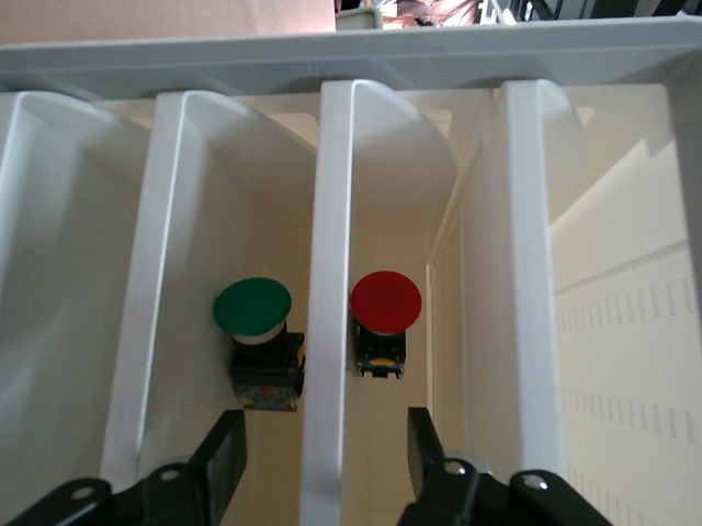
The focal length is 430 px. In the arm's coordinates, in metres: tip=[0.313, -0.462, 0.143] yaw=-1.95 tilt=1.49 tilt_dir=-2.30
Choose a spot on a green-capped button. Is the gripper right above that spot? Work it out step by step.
Green-capped button: at (253, 318)
Spot straight below the gripper: (181, 420)
Offset right in the picture ≈ 0.051 m
Offset up in the picture ≈ 0.016 m
Picture right, in the arm's axes = (cos(yaw), sin(yaw)) = (cos(-1.95), sin(-1.95)) = (-0.370, -0.929)
Picture up, in the arm's axes = (-sin(yaw), cos(yaw)) = (0.929, -0.370)
Move = offset right * picture right + offset up * picture up = 0.051 * (-0.370, -0.929) + 0.016 * (0.929, -0.370) = (-0.004, -0.053) m
Target = tip + move = (0.313, -0.462) + (-0.004, -0.053) = (0.309, -0.515) m
Distance to move = sqrt((-0.004)^2 + (-0.053)^2) = 0.053 m
Lined up (within 0.02 m)? 0.053 >= 0.02, so no
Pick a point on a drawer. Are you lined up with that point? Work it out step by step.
Drawer: at (389, 186)
Spot straight below the gripper: (181, 420)
Offset right in the picture ≈ 0.109 m
Offset up in the picture ≈ 0.067 m
Picture right, in the arm's axes = (cos(yaw), sin(yaw)) = (cos(-1.95), sin(-1.95)) = (-0.370, -0.929)
Picture up, in the arm's axes = (-sin(yaw), cos(yaw)) = (0.929, -0.370)
Move = offset right * picture right + offset up * picture up = 0.109 * (-0.370, -0.929) + 0.067 * (0.929, -0.370) = (0.022, -0.126) m
Target = tip + move = (0.313, -0.462) + (0.022, -0.126) = (0.335, -0.588) m
Distance to move = sqrt(0.022^2 + (-0.126)^2) = 0.128 m
Lined up (within 0.02 m)? 0.128 >= 0.02, so no
